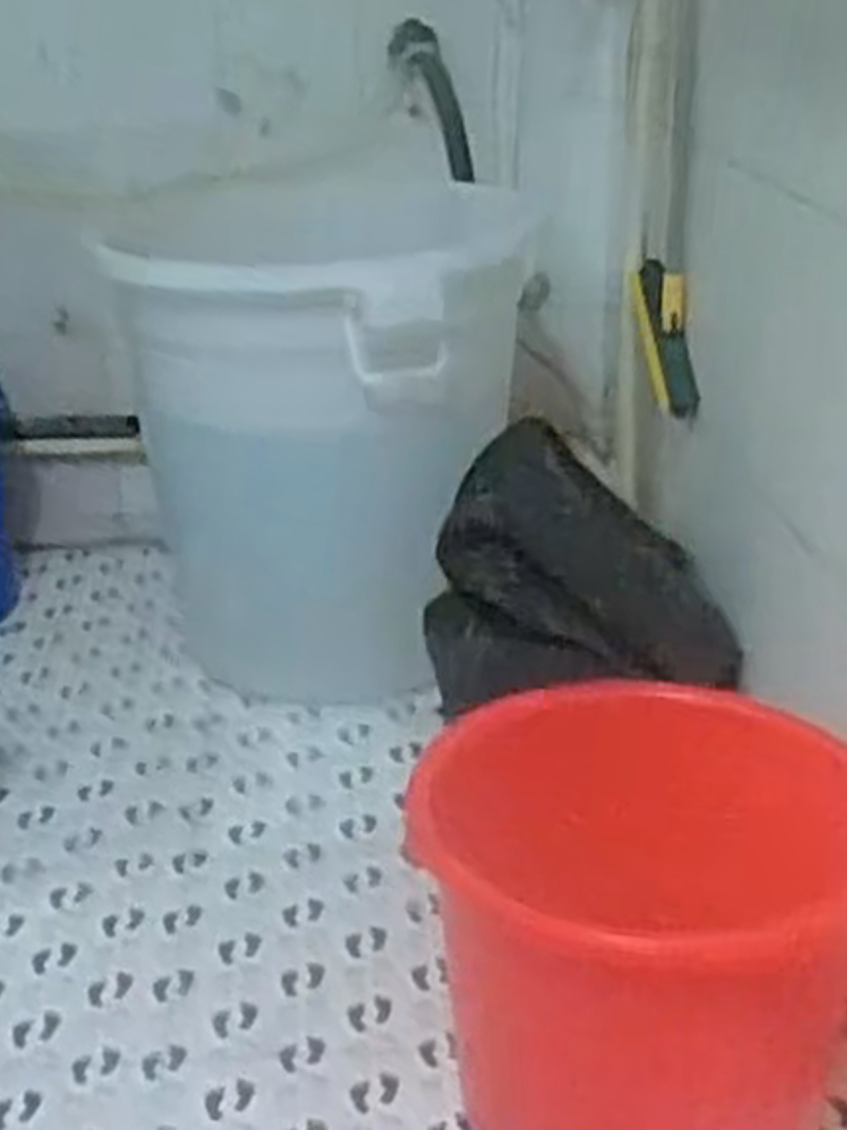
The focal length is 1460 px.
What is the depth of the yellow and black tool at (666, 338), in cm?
178.3
